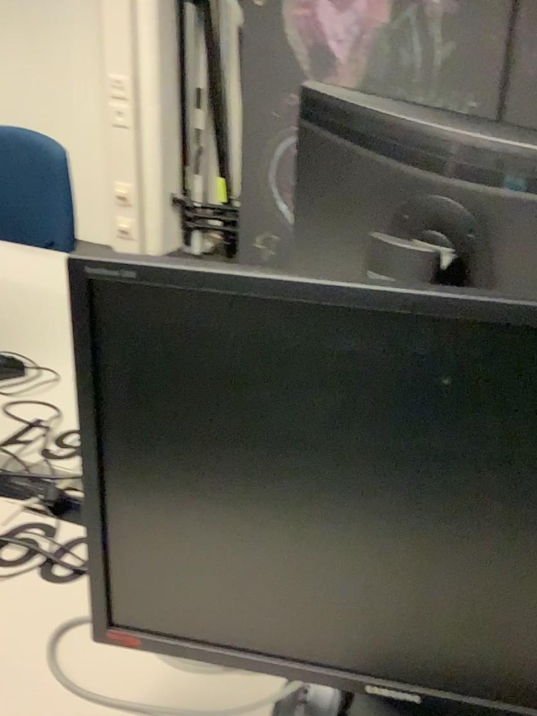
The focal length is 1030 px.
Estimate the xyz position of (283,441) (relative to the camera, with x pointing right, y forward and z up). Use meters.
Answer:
(0.01, 0.81, -0.07)

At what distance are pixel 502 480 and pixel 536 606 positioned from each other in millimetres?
112

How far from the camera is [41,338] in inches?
70.9

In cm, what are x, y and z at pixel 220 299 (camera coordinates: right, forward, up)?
(-4, 78, 4)

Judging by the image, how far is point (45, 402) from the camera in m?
1.59

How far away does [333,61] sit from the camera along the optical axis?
3934 millimetres

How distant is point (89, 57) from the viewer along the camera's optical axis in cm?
430

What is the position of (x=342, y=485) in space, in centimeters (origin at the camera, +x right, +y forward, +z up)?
(6, 81, -10)

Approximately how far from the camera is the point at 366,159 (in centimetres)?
139

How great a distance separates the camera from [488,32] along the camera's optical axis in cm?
367

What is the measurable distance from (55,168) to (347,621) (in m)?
1.70

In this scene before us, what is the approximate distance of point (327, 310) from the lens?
763 millimetres

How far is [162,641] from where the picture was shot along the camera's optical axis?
1.05m

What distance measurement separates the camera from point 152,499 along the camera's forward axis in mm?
867

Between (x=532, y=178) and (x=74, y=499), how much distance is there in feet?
2.35
